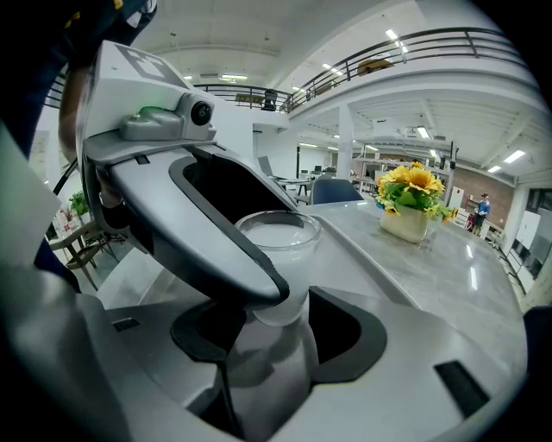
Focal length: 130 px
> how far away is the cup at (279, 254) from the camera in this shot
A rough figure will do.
6 centimeters.
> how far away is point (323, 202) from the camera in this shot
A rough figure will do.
59 centimeters.
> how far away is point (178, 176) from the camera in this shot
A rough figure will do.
6 centimeters.
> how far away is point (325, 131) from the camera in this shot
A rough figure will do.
423 centimeters.
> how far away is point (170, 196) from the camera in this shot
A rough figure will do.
5 centimeters.
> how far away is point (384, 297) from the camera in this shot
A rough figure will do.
11 centimeters.
